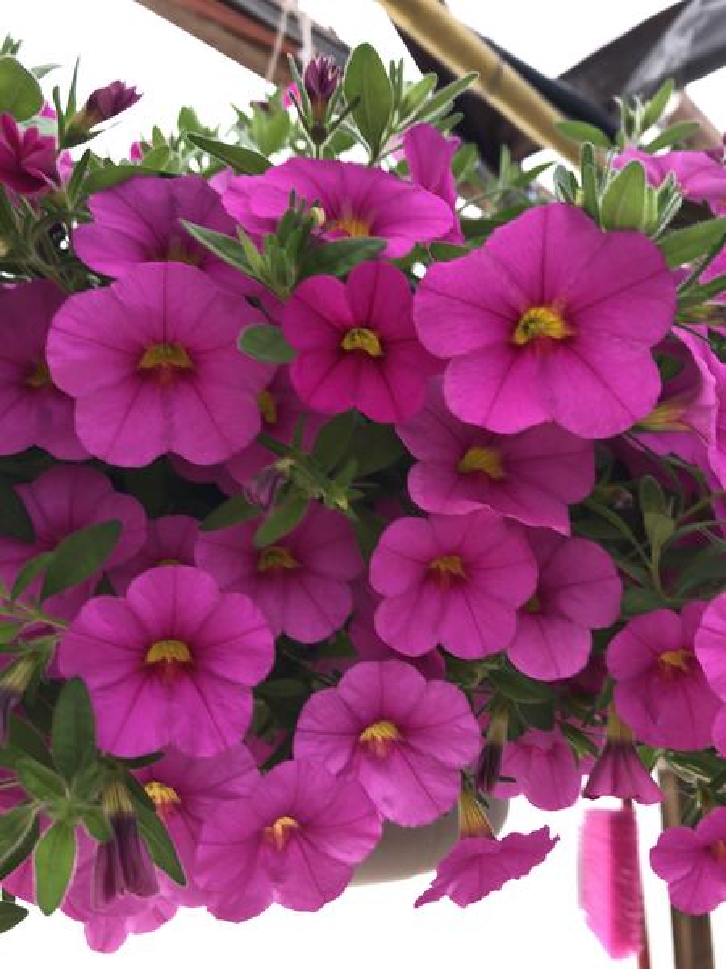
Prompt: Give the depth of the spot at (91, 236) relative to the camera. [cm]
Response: 22.3 cm.

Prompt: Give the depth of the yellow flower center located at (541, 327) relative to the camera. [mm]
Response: 216 mm.

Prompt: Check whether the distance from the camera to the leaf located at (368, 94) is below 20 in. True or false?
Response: True.

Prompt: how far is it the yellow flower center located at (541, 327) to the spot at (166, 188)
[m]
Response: 0.063 m.

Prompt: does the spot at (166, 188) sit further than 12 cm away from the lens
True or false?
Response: True.

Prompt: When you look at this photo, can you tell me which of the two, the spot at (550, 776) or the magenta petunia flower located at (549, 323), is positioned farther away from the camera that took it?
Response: The spot at (550, 776).

